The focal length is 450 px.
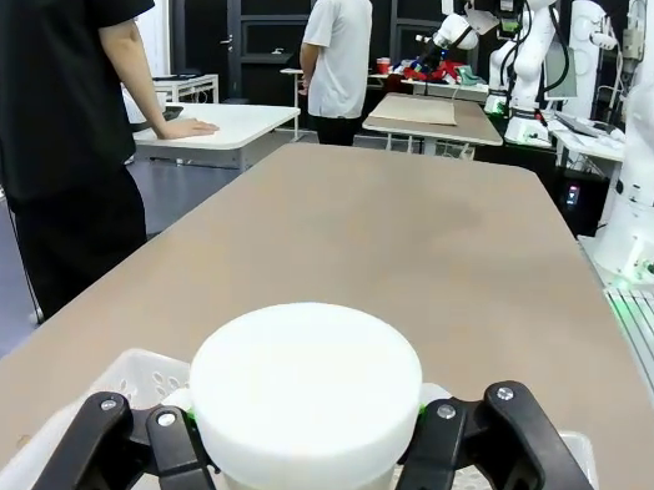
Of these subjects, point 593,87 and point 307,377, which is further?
point 593,87

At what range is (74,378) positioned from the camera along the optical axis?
0.332 metres

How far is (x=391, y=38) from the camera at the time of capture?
13.868 feet

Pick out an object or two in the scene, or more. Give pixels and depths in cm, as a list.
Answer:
- cap [305, 390]: 9.4 cm

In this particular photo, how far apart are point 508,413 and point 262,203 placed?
633 mm

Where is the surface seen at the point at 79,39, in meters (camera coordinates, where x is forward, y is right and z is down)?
(0.789, -0.524, -0.437)

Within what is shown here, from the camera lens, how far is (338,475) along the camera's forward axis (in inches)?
3.25

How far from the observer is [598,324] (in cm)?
43.8

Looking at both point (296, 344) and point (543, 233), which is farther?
point (543, 233)

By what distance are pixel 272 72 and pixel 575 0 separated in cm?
341.8

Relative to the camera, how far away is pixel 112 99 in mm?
932

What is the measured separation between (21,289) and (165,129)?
5.027ft

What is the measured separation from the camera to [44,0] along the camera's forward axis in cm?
69.0

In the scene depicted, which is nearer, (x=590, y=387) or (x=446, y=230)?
(x=590, y=387)

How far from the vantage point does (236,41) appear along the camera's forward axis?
4.799m

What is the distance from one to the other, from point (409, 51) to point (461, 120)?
2.594m

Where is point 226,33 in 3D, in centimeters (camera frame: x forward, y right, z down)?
(480.1, -116.2, -248.3)

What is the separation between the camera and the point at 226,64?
4990 millimetres
